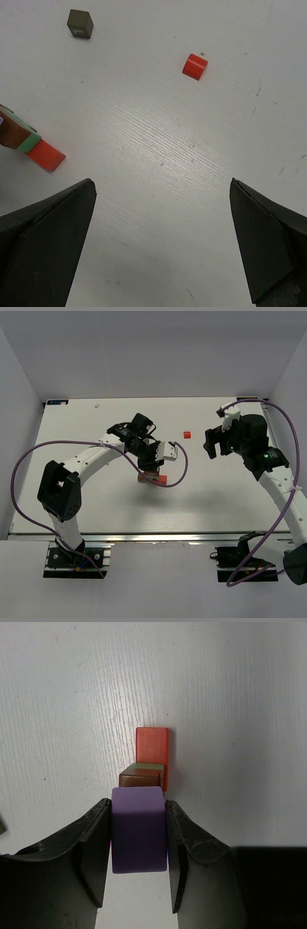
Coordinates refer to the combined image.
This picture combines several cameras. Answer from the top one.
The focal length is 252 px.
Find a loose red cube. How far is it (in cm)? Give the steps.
Pixel: (195, 66)
Edges: (190, 76), (200, 56)
Apparent size = √((200 - 190)² + (76 - 56)²) = 22 px
True size ≈ 3.5 cm
Distance = focal length · true size / apparent size = 252 · 3.5 / 22 = 40.1 cm
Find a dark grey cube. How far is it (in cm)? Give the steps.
Pixel: (80, 23)
Edges: (67, 21), (92, 26)
Apparent size = √((92 - 67)² + (26 - 21)²) = 25 px
True size ≈ 3.9 cm
Distance = focal length · true size / apparent size = 252 · 3.9 / 25 = 39.3 cm
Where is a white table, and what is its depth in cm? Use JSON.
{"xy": [179, 147], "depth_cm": 39.1}
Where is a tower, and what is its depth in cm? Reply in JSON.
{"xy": [14, 135], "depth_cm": 29.8}
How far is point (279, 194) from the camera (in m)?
0.39
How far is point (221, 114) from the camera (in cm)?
40.2
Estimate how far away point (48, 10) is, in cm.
41.7
